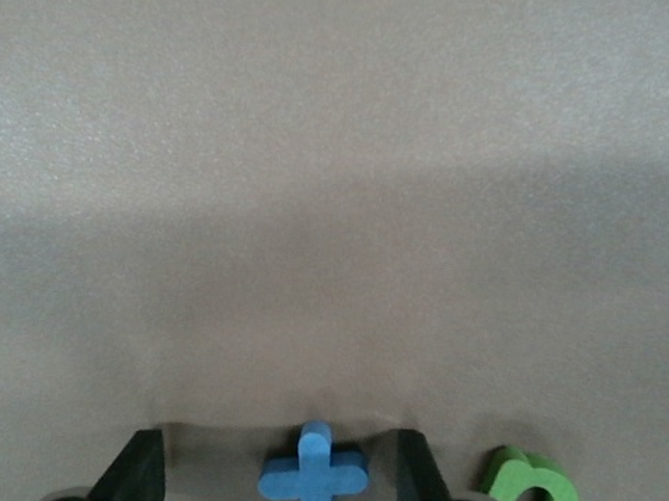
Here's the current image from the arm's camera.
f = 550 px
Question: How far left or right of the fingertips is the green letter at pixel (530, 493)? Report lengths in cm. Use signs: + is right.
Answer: 7.1

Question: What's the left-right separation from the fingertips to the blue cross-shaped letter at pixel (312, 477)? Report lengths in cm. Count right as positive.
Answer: 1.0

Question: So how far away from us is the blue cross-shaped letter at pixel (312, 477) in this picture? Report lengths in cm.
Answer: 14.7

